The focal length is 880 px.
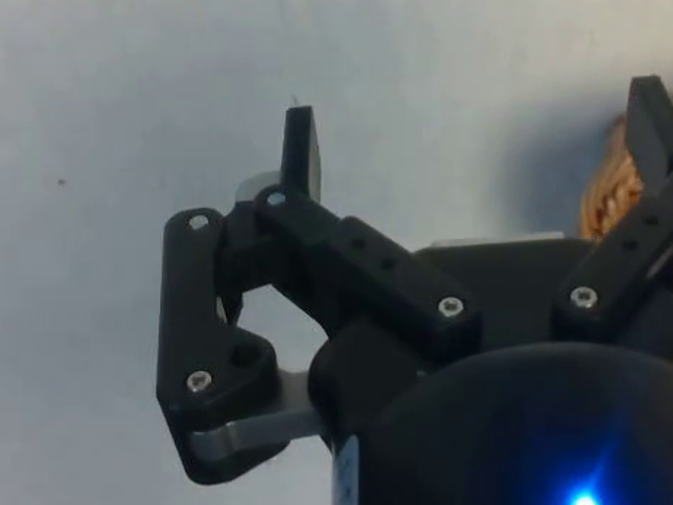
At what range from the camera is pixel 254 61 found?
0.36 m

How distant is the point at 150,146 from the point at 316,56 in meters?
0.09

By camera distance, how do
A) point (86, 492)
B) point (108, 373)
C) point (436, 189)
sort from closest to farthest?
point (436, 189) → point (108, 373) → point (86, 492)

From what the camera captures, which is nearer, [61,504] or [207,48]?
[207,48]

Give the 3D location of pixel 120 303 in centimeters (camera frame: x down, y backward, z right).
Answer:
(2.6, -45.3, -11.0)

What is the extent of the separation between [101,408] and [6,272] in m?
0.11

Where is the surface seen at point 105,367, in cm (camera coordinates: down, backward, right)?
(6.2, -48.4, -12.5)

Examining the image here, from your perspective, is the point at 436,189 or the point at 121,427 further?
the point at 121,427

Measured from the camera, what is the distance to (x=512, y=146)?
15.60 inches

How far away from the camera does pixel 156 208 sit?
0.41 metres

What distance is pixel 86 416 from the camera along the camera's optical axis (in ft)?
1.67

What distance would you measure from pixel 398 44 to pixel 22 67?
0.15m

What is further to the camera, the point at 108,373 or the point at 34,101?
the point at 108,373

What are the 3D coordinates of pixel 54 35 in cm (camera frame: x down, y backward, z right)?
(-8.7, -35.6, -11.2)

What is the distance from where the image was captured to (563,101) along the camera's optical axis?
1.252 ft

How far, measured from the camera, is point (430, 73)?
14.62 inches

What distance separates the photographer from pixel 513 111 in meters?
0.38

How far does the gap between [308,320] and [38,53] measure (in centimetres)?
18.8

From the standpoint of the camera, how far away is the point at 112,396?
1.638ft

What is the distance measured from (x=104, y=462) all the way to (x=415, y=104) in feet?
0.98

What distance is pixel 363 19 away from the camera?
355 mm

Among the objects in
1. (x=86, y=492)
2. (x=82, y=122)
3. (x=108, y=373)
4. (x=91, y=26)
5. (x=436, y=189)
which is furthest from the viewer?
(x=86, y=492)

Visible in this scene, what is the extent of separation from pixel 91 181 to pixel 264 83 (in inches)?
3.72
